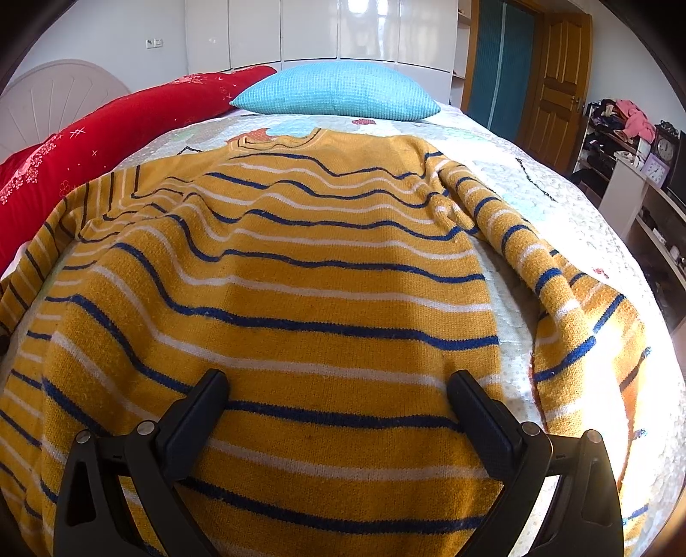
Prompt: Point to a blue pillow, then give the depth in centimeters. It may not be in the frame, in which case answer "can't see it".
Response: [339, 90], 40.0 centimeters

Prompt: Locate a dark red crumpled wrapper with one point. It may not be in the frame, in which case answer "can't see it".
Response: can't see it

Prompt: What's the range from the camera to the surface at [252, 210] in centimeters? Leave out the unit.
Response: 17.3

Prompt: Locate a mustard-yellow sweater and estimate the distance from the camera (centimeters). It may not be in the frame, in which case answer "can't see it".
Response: [300, 300], 12.7 centimeters

